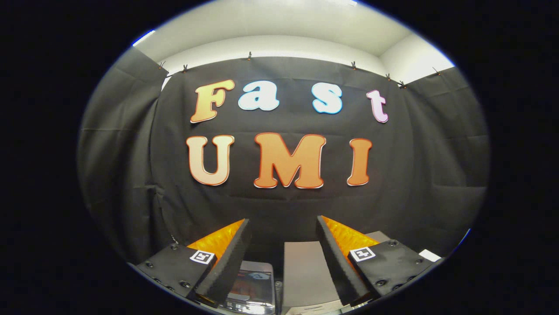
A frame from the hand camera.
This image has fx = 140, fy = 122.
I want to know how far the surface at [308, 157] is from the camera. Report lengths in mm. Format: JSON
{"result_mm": 720}
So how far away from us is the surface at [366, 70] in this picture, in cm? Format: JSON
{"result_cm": 73.4}
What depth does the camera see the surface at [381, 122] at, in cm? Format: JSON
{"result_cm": 73.6}
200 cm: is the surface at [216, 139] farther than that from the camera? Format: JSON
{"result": false}
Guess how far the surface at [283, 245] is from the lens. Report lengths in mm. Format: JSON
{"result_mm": 724}
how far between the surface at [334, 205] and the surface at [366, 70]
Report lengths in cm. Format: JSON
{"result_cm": 117.0}
